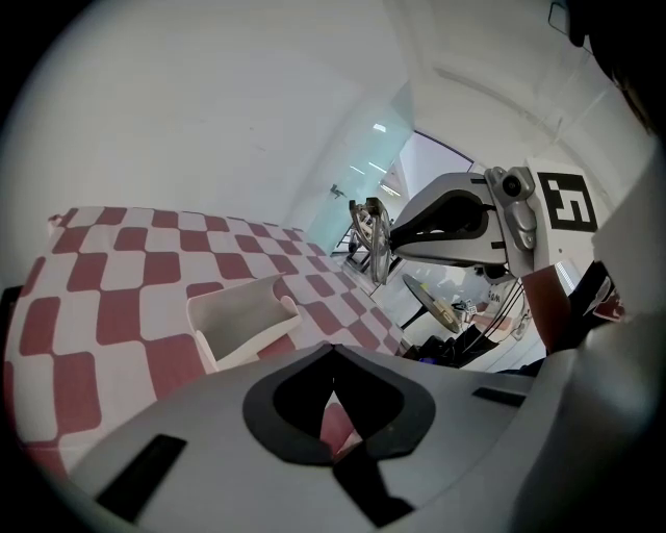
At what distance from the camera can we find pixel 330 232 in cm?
195.9

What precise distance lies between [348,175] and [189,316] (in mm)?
1687

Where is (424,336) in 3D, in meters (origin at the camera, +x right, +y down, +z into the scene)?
(1.456, 1.092, 2.140)

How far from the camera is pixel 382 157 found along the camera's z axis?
1594 millimetres

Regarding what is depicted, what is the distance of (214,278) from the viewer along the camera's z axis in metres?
0.252

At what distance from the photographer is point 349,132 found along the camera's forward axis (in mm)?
1111

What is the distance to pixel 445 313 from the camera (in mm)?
1248

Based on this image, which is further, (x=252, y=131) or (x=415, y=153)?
(x=415, y=153)

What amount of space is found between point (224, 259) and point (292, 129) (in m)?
1.058

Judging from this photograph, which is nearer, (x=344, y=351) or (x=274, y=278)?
(x=344, y=351)

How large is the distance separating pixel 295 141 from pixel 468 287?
2.559 meters

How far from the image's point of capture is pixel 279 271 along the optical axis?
1.268 feet

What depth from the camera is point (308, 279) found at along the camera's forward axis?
0.429 meters

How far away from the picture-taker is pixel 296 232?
0.657 meters

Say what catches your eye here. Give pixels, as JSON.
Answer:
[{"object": "glasses case", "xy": [240, 321]}]

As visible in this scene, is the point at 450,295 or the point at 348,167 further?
the point at 450,295

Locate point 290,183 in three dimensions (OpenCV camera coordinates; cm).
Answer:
(-32.3, -67.0, 115.0)

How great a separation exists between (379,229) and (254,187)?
117.8cm
